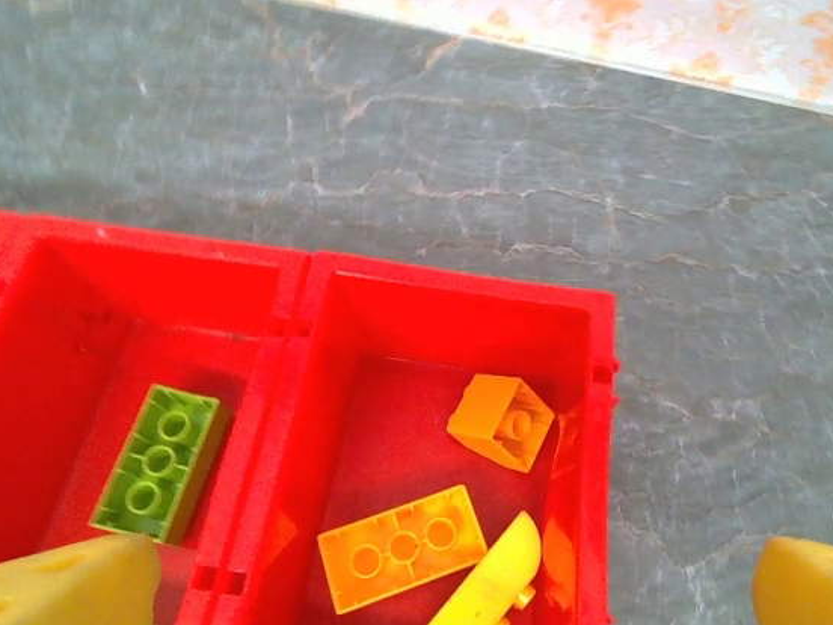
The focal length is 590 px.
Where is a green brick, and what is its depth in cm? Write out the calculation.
Pixel: (165, 462)
Opposite edges: (123, 450), (203, 481)
Size in pixels = √((203 - 123)² + (481 - 450)²) = 86 px
Actual size ≈ 3.7 cm
Depth = focal length · actual size / size in pixels = 590 · 3.7 / 86 = 25.4 cm
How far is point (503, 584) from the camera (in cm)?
22.5
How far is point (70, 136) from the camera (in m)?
0.356
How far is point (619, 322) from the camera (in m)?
0.309
